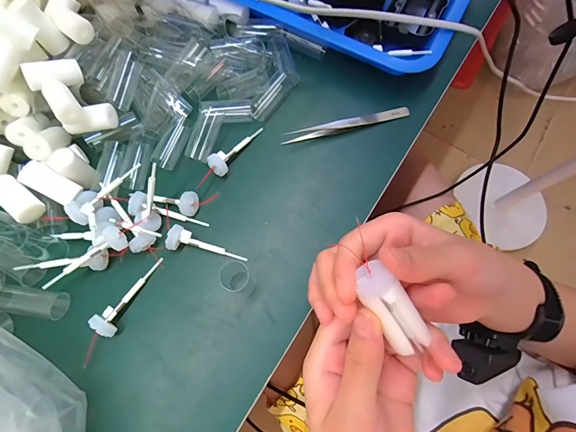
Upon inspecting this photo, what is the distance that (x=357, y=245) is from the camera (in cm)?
18.1

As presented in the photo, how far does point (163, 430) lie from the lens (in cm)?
23.7

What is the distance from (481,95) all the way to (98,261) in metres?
1.298

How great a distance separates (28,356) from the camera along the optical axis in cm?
22.0

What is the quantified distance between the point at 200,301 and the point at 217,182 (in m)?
0.106

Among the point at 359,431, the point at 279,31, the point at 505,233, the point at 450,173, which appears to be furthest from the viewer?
the point at 450,173

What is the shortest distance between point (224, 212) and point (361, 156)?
140 mm

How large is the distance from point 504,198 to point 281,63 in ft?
3.336

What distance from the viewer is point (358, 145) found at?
1.025ft

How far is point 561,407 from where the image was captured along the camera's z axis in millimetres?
238

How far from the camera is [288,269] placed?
0.896 feet

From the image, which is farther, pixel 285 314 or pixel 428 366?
pixel 285 314

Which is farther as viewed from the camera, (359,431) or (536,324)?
(536,324)

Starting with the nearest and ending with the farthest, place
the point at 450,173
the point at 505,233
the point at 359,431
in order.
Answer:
the point at 359,431, the point at 505,233, the point at 450,173

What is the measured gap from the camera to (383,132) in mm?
315

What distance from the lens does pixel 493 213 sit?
42.57 inches

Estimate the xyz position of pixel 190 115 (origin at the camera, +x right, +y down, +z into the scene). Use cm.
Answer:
(-9.4, -9.6, 30.9)

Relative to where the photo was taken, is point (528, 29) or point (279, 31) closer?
point (279, 31)

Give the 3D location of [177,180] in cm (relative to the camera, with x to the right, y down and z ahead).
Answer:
(-10.3, -3.3, 30.0)

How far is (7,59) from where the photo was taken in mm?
253

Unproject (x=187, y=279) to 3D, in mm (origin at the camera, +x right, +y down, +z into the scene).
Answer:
(-83, 53, 267)

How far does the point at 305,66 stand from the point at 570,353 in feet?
1.242

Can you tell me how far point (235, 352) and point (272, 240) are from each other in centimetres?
9.4
